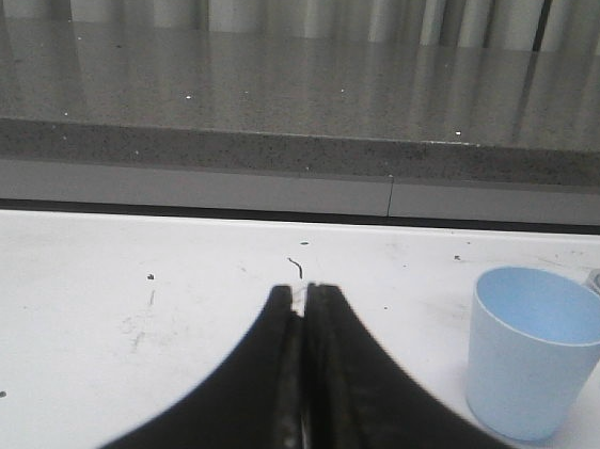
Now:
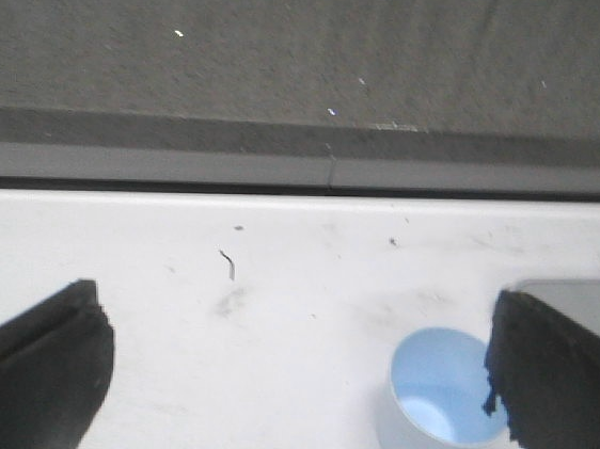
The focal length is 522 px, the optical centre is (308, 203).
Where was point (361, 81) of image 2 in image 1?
[411, 118]
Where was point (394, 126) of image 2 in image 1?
[448, 143]
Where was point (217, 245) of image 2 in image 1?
[285, 254]
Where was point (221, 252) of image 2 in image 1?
[289, 259]
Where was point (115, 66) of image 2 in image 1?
[193, 107]
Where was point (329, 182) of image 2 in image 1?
[387, 212]
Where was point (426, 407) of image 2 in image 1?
hidden
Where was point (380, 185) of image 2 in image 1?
[438, 211]
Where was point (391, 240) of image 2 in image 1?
[455, 256]
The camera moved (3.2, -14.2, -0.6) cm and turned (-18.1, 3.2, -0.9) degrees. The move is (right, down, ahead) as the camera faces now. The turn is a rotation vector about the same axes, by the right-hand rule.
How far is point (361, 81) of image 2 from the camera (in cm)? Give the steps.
Same point in image 1: (411, 118)
Lens distortion: small
With the camera's turn undone = (411, 118) rotated by (18.1, -3.2, 0.9) degrees = (393, -63)
Disparity in y = -63 - 81 = -144 px
Pixels from centre = -63 - 203 = -266 px
Depth = (focal length × move down - pixels from centre × move ahead) / disparity = (522 × (-14.2) - (-266) × (-0.6)) / (-144) = (-7412.4 - 159.6) / (-144) = -7572 / (-144) = 52.6 cm
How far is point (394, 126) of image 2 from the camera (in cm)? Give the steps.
Same point in image 1: (448, 143)
Lens distortion: small
With the camera's turn undone = (448, 143) rotated by (18.1, -3.2, 0.9) degrees = (431, -32)
Disparity in y = -32 - 126 = -158 px
Pixels from centre = -32 - 203 = -235 px
Depth = (focal length × move down - pixels from centre × move ahead) / disparity = (522 × (-14.2) - (-235) × (-0.6)) / (-158) = (-7412.4 - 141) / (-158) = -7553.4 / (-158) = 47.8 cm
